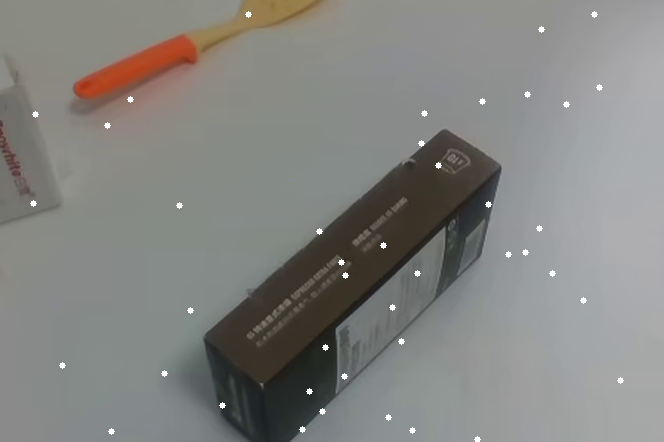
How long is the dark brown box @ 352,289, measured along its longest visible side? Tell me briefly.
About 19.2 cm.
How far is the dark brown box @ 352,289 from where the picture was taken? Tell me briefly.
Roughly 34.1 cm.
